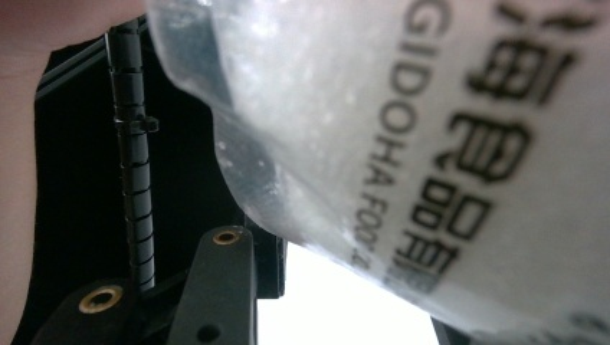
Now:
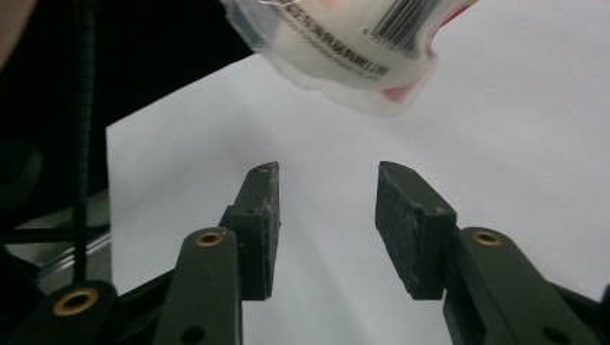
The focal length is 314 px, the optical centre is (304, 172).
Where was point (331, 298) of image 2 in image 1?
out of view
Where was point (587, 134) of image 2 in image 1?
out of view
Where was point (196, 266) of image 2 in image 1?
on the gripper
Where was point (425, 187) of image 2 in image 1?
on the gripper
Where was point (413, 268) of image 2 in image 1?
on the gripper
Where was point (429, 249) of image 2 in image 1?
on the gripper
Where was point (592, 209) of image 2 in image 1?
out of view
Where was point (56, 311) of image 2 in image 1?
on the gripper
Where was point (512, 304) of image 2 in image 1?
on the gripper
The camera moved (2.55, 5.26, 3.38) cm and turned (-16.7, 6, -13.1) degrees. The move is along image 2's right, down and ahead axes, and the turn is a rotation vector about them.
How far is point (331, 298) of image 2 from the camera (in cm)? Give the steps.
In image 1: out of view, so can't triangulate
Depth by eye ≈ 18.5 cm
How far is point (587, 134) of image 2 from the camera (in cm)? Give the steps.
In image 1: out of view, so can't triangulate
Depth by eye ≈ 20.6 cm
